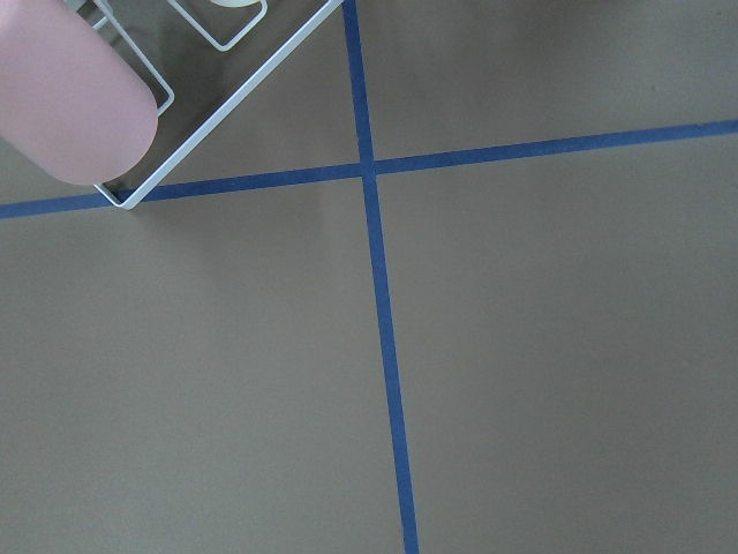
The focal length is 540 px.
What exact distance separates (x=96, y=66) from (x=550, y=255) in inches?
11.82

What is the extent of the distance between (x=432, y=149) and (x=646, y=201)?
0.506 feet

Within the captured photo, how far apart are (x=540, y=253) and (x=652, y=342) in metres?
0.100

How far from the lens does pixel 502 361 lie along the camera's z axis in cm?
37.8

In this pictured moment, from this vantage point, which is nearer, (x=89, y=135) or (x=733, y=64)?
(x=89, y=135)

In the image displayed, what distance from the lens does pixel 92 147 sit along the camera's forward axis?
11.40 inches

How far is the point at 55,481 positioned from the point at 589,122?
0.457 m

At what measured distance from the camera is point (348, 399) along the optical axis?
379 mm

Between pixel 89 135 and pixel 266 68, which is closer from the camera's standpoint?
pixel 89 135

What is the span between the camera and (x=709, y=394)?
376 millimetres

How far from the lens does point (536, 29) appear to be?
1.240 ft

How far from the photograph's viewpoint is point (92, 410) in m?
0.381

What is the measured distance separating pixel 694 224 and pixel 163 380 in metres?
0.391

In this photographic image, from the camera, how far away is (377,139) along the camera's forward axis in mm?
379

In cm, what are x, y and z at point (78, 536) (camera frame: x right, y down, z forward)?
(-20.8, 18.3, 38.1)

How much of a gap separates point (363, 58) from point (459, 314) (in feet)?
0.634

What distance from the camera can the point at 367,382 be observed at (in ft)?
1.244

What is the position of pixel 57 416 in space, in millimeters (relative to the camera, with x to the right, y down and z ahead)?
(-223, 97, 382)

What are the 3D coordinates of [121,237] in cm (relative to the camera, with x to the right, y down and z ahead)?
(-17.6, -3.1, 38.1)

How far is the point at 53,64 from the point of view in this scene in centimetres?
25.1

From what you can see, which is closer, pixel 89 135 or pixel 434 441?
pixel 89 135
